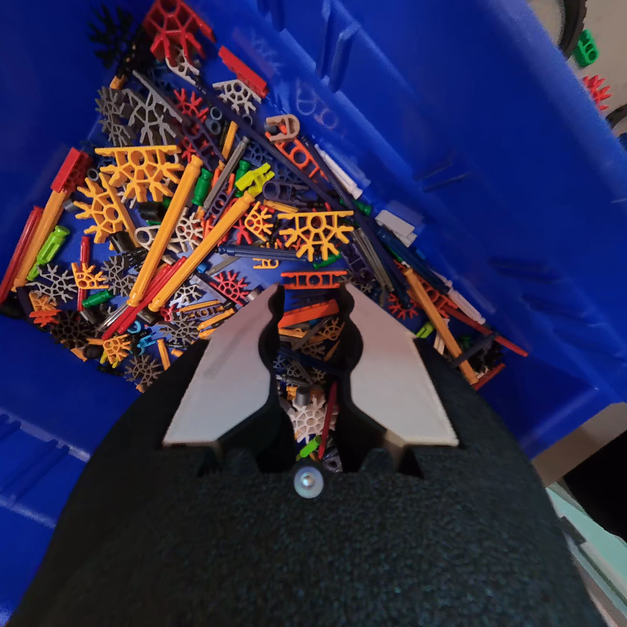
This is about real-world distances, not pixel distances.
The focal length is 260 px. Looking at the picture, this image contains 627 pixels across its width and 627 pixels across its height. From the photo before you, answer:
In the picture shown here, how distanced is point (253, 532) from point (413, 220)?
127 mm

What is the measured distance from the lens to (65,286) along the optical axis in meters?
0.15

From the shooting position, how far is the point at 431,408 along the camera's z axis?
0.07 meters

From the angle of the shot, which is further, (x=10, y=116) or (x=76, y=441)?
(x=76, y=441)

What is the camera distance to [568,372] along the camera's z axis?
5.52 inches

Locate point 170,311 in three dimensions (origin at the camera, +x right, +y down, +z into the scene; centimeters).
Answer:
(-8.4, -0.1, 15.5)

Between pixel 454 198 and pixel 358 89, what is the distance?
0.150 feet

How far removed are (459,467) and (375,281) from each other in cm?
11.0

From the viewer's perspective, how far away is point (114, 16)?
0.10m

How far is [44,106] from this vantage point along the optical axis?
0.353ft

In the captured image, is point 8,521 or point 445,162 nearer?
point 445,162

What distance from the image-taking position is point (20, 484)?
11.0 centimetres

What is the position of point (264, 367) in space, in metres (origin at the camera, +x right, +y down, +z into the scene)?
(-0.015, 0.017, 0.083)

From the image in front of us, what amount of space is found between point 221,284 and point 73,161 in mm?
84

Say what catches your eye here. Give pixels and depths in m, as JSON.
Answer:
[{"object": "blue bin", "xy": [441, 169], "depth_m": 0.081}]

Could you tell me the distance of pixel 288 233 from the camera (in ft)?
0.42

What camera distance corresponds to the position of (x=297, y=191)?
0.14 m

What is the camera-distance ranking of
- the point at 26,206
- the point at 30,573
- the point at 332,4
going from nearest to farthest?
the point at 332,4, the point at 30,573, the point at 26,206
